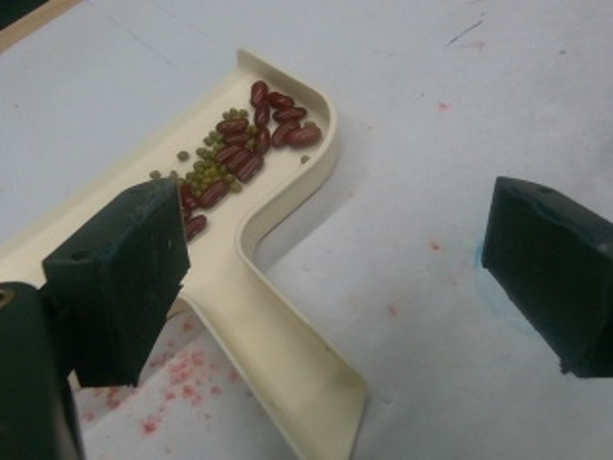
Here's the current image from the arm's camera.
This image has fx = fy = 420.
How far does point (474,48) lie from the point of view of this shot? About 7.9 inches.
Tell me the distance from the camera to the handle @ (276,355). About 5.8 inches.
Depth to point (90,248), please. About 2.9 inches.
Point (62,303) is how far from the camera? About 2.8 inches.
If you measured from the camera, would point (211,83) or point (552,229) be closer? Point (552,229).
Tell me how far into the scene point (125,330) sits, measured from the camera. About 3.0 inches.
